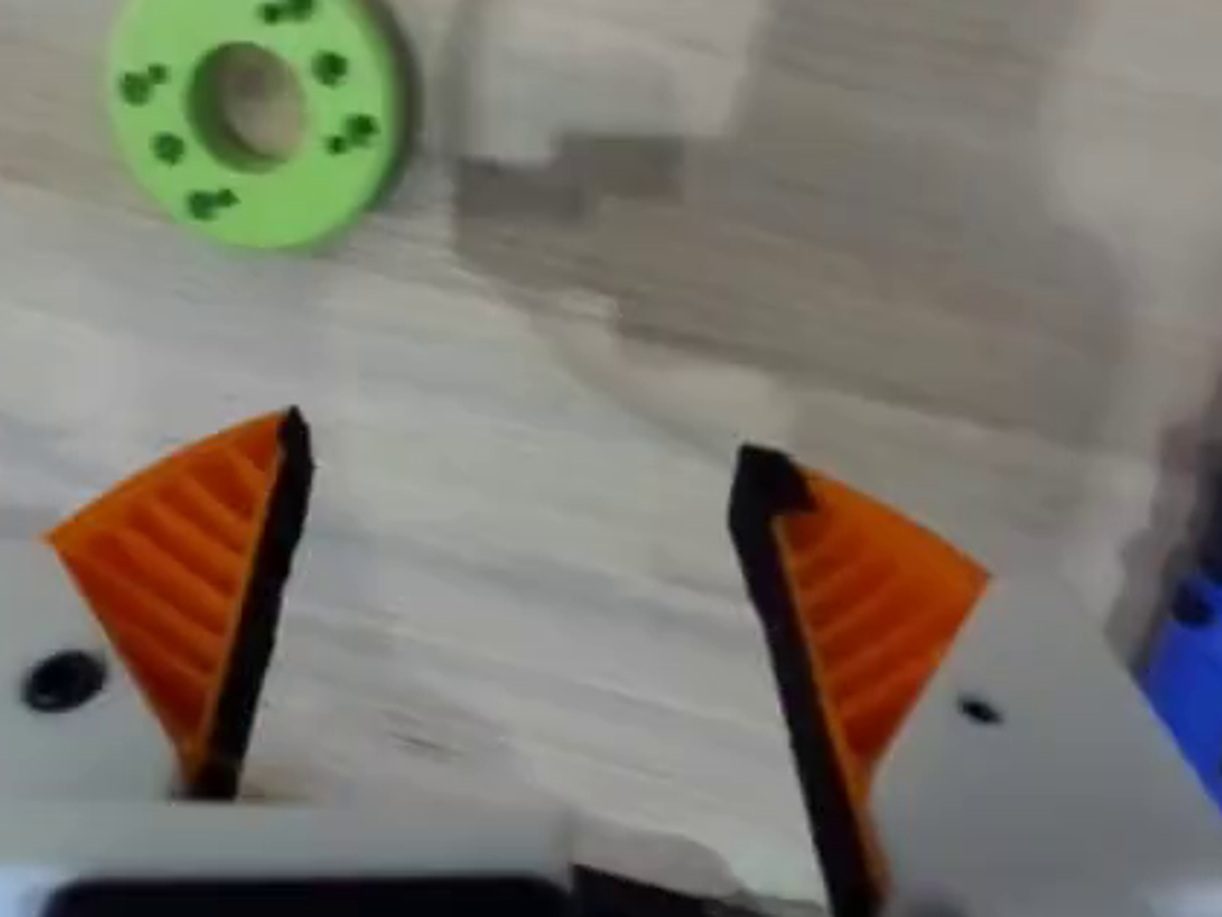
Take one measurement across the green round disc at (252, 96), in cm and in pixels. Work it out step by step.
Actual size: about 8.9 cm
Opposite edges: (109, 96), (405, 96)
Size in pixels = 405 - 109 = 296 px
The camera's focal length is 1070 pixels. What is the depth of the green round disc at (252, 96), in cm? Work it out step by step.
Depth = focal length * actual size / size in pixels = 1070 * 8.9 / 296 = 32.2 cm
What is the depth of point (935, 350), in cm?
32.8
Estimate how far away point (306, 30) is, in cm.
29.6
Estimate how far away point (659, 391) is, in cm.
35.0
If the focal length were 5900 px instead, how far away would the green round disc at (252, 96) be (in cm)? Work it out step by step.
Depth = focal length * actual size / size in pixels = 5900 * 8.9 / 296 = 177.4 cm
